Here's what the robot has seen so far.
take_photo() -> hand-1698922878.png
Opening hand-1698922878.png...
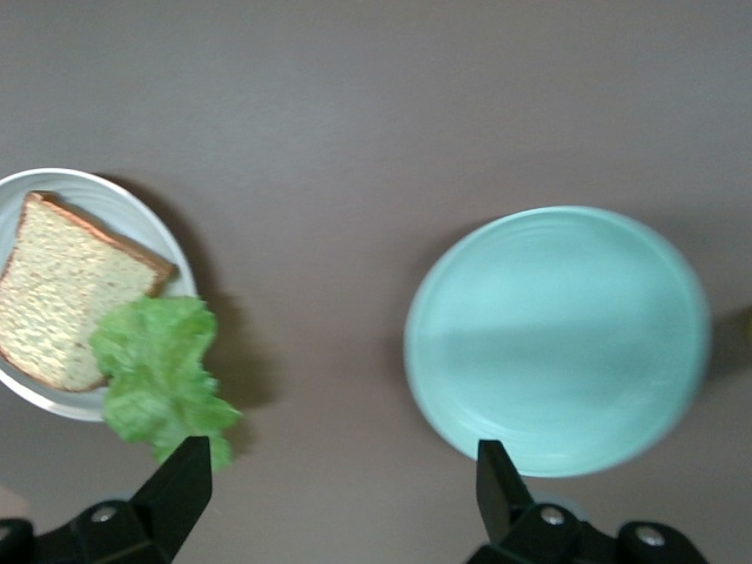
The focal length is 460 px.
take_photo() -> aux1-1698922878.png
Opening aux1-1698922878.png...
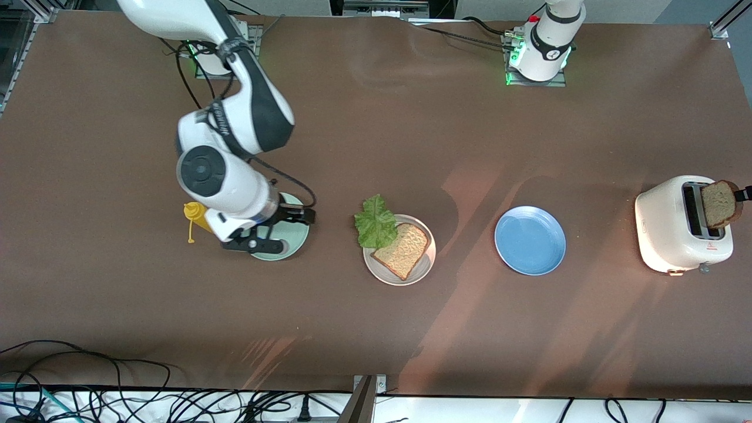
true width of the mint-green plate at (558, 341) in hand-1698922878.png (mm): 222
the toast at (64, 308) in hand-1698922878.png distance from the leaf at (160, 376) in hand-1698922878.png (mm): 97
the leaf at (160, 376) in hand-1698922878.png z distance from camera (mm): 338
